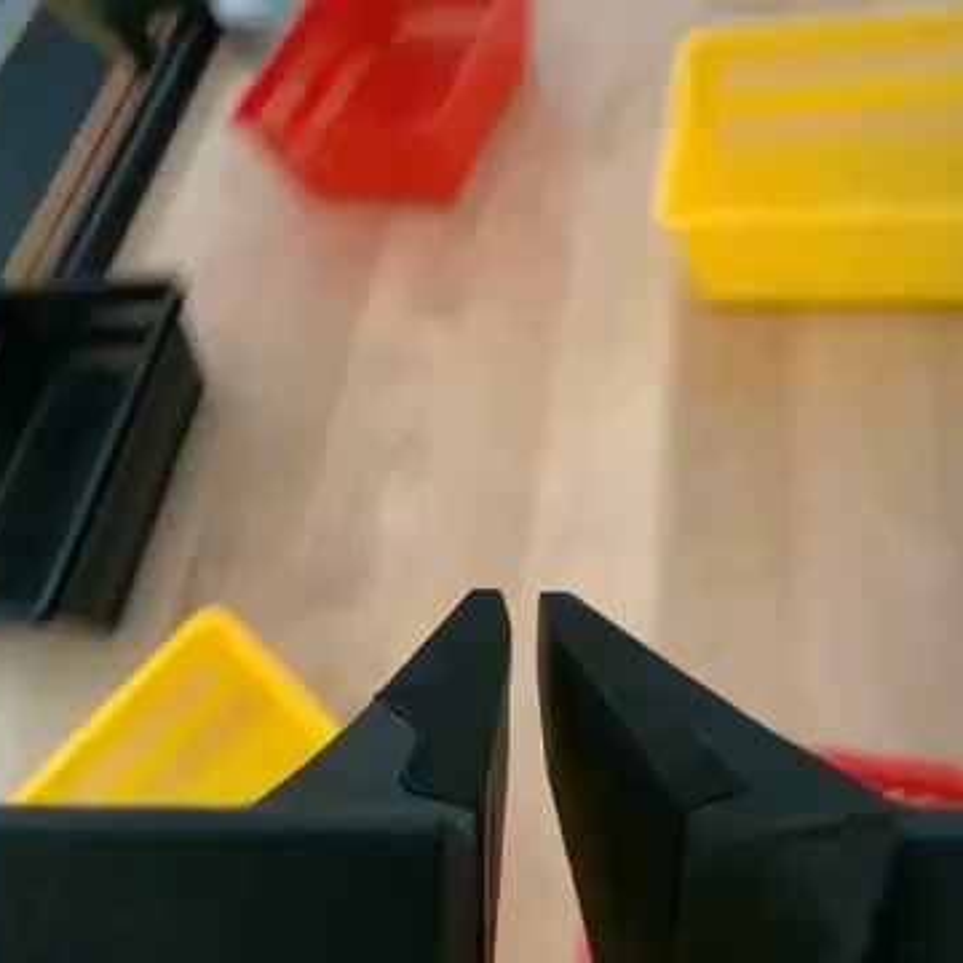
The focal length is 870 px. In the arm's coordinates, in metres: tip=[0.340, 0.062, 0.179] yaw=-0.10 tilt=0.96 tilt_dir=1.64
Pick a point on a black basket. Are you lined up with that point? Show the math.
Black basket: pixel (1, 520)
Where the gripper would land if lowered vertically: (623, 890)
Error right in the picture ≈ -0.255 m
Error up in the picture ≈ 0.160 m
Picture right, in the arm's axes = (cos(yaw), sin(yaw)) = (cos(-0.10), sin(-0.10)) = (0.995, -0.100)
Picture up, in the arm's axes = (-sin(yaw), cos(yaw)) = (0.100, 0.995)
Move = error right × picture right + error up × picture up = -0.255 × (0.995, -0.100) + 0.160 × (0.100, 0.995) = (-0.238, 0.185) m
Target = tip + move = (0.340, 0.062) + (-0.238, 0.185) = (0.102, 0.247) m
Length of the move = √((-0.238)² + 0.185²) = 0.301 m
Lined up (within 0.02 m)? 0.301 ≥ 0.02, so no
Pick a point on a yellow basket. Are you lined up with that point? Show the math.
Yellow basket: pixel (905, 161)
Where the gripper would land if lowered vertically: (623, 890)
Error right in the picture ≈ 0.152 m
Error up in the picture ≈ 0.274 m
Picture right, in the arm's axes = (cos(yaw), sin(yaw)) = (cos(-0.10), sin(-0.10)) = (0.995, -0.100)
Picture up, in the arm's axes = (-sin(yaw), cos(yaw)) = (0.100, 0.995)
Move = error right × picture right + error up × picture up = 0.152 × (0.995, -0.100) + 0.274 × (0.100, 0.995) = (0.179, 0.257) m
Target = tip + move = (0.340, 0.062) + (0.179, 0.257) = (0.519, 0.319) m
Length of the move = √(0.179² + 0.257²) = 0.313 m
Lined up (within 0.02 m)? 0.313 ≥ 0.02, so no
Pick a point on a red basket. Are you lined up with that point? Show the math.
Red basket: pixel (375, 97)
Where the gripper would land if lowered vertically: (623, 890)
Error right in the picture ≈ -0.086 m
Error up in the picture ≈ 0.408 m
Picture right, in the arm's axes = (cos(yaw), sin(yaw)) = (cos(-0.10), sin(-0.10)) = (0.995, -0.100)
Picture up, in the arm's axes = (-sin(yaw), cos(yaw)) = (0.100, 0.995)
Move = error right × picture right + error up × picture up = -0.086 × (0.995, -0.100) + 0.408 × (0.100, 0.995) = (-0.045, 0.415) m
Target = tip + move = (0.340, 0.062) + (-0.045, 0.415) = (0.295, 0.477) m
Length of the move = √((-0.045)² + 0.415²) = 0.417 m
Lined up (within 0.02 m)? 0.417 ≥ 0.02, so no
